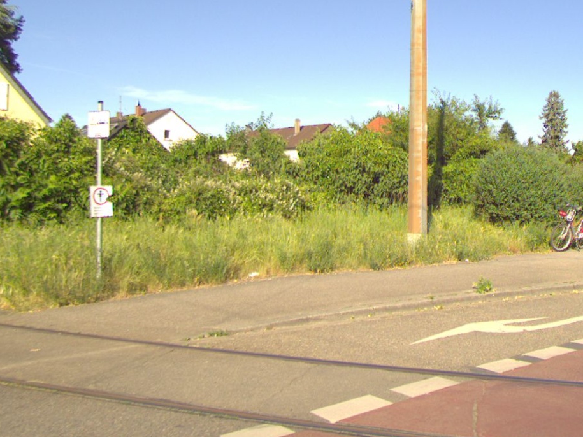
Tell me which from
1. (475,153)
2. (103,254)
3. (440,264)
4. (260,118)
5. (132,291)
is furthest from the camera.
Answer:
(475,153)

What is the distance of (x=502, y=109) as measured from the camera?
22958 mm

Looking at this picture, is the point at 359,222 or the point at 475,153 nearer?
the point at 359,222

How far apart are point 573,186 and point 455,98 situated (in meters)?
7.43

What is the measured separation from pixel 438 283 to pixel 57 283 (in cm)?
548

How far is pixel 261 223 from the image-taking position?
13200mm

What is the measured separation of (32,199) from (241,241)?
14.0 feet

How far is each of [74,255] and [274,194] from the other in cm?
677

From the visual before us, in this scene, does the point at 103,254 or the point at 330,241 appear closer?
the point at 103,254

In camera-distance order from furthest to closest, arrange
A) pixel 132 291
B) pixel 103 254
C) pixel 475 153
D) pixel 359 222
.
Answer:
pixel 475 153
pixel 359 222
pixel 103 254
pixel 132 291

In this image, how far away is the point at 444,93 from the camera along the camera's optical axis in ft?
75.4

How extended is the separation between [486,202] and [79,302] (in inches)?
439

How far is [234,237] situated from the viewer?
11.2m

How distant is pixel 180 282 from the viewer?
9.19 m

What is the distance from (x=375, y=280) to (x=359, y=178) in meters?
6.67

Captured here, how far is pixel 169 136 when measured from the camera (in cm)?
7780

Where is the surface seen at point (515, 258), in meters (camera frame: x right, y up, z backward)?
(4.69, -0.82, -12.85)

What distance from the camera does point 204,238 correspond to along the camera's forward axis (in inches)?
412

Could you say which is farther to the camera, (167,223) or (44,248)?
(167,223)

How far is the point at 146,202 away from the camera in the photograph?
14.0 meters

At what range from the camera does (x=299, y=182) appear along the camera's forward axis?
1749 centimetres

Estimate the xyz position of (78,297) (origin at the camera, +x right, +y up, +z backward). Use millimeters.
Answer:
(-2674, -962, -8393)

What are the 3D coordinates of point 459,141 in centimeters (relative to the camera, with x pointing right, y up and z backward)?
(608, 267, -2226)
